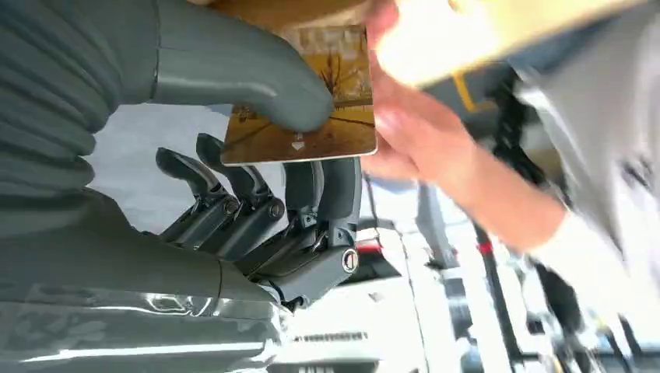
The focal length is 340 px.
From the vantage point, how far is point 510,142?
1891mm

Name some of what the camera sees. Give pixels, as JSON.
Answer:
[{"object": "gold card", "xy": [350, 130]}]
